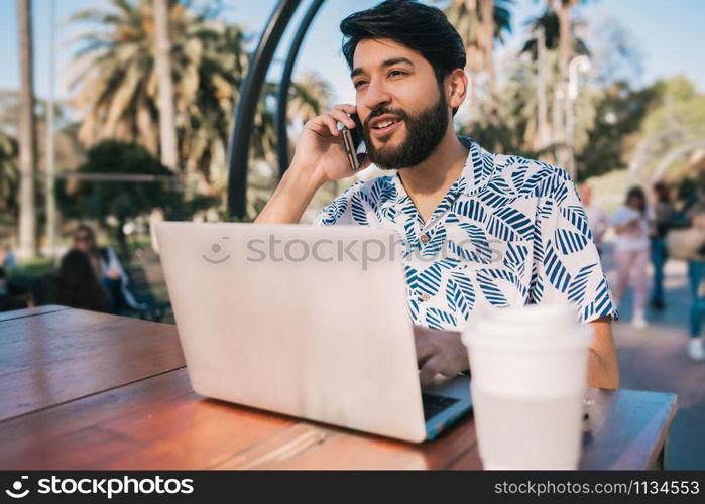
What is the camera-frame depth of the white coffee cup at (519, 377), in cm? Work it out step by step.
Edges: (526, 306), (526, 469)
Real size across the view: about 18.6 cm
Size in the image = 469 - 306 = 163 px
Focal length: about 640 px
Distance = focal length * real size / size in the image = 640 * 18.6 / 163 = 73.0 cm
